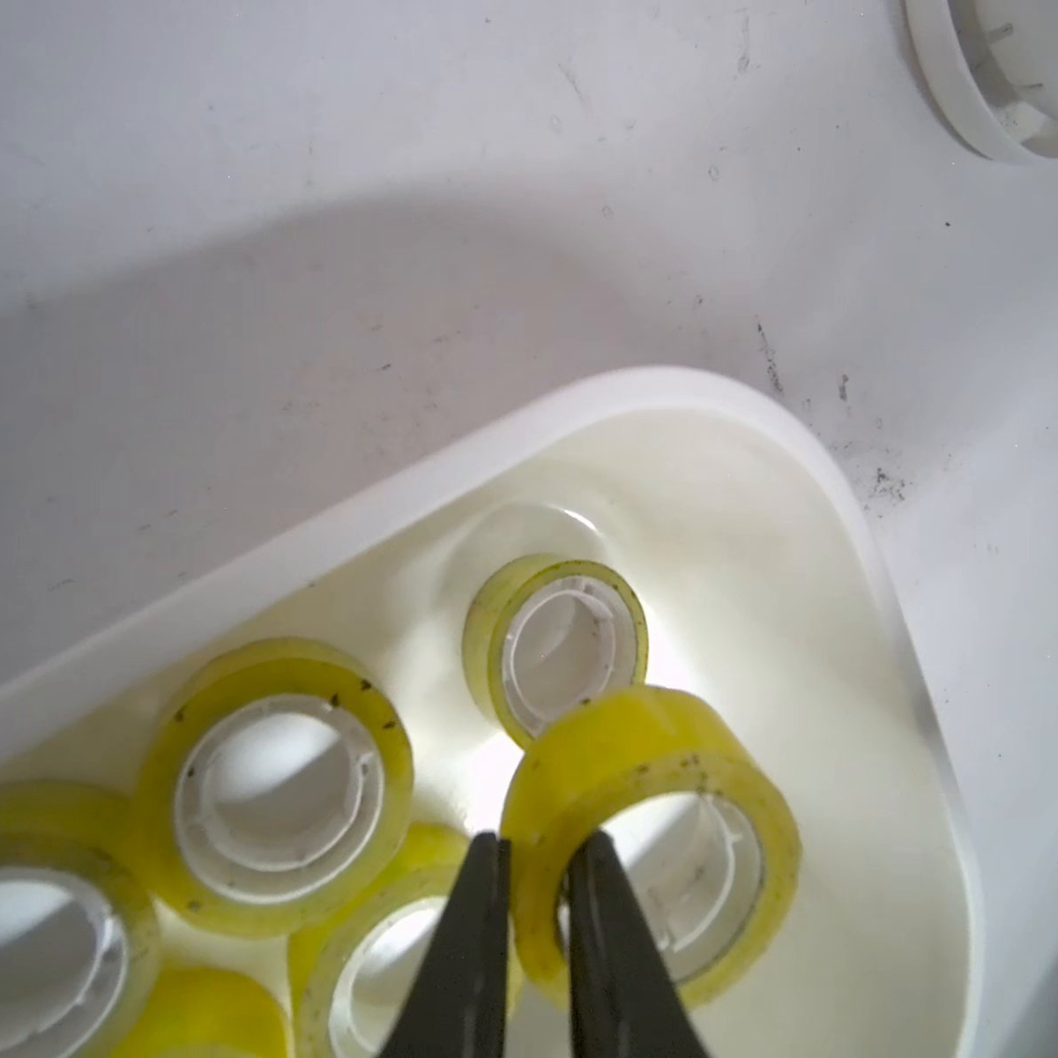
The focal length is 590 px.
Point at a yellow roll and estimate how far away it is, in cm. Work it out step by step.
Pixel: (532, 578)
Endpoints: (468, 683), (631, 589)
Size in the image = sqrt((631 - 468)**2 + (683 - 589)**2) = 188 px
True size ~ 4.2 cm
Distance from the camera = focal length * true size / size in the image = 590 * 4.2 / 188 = 13.2 cm
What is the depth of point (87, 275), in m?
0.108
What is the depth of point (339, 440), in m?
0.128
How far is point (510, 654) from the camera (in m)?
0.128
